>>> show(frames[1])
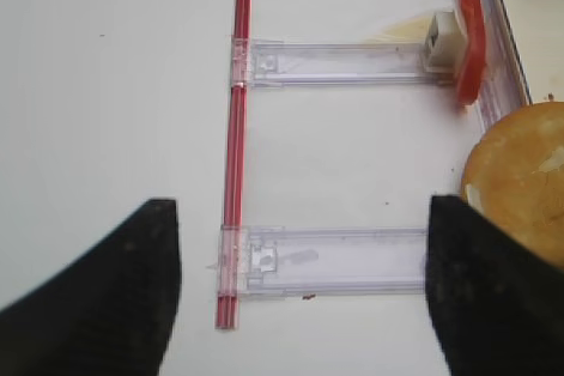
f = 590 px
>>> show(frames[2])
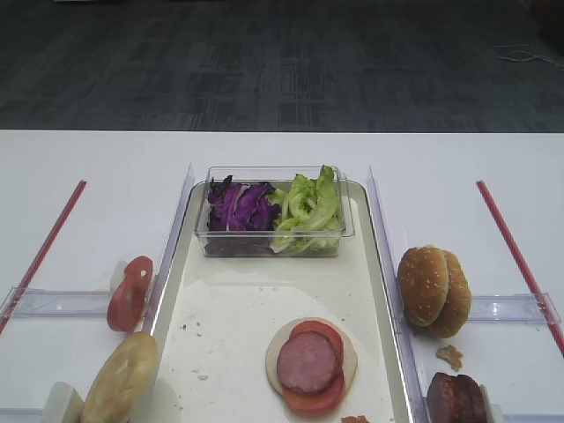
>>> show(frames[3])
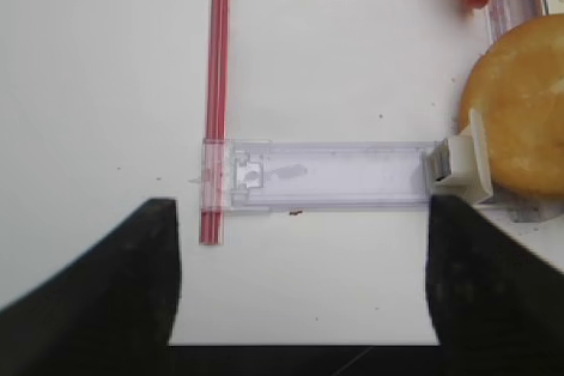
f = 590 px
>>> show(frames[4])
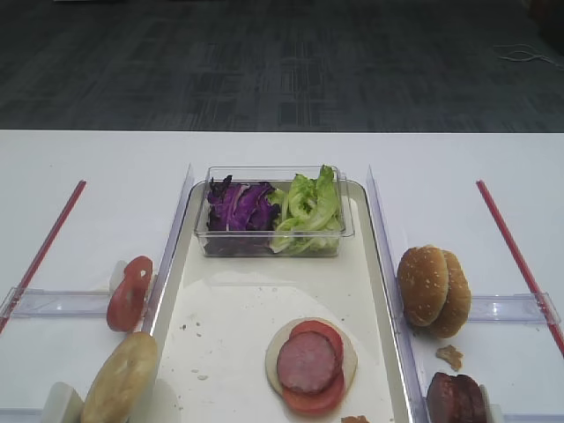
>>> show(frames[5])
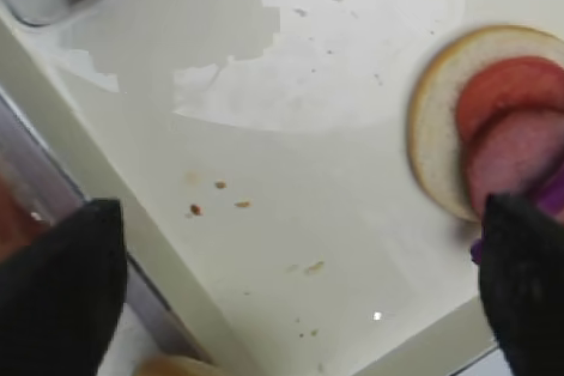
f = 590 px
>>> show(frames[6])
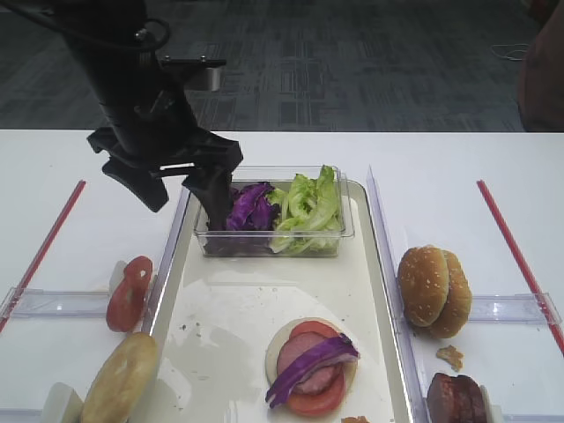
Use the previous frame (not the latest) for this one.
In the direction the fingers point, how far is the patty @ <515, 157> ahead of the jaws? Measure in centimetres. 12.0 centimetres
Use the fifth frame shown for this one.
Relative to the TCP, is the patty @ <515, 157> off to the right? yes
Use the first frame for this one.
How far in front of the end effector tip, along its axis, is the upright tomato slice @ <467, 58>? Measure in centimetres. 23.2 centimetres
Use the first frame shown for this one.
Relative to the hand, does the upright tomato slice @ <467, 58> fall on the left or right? right
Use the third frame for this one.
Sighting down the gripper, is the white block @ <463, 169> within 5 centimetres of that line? no
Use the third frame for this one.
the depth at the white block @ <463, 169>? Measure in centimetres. 27.5 centimetres
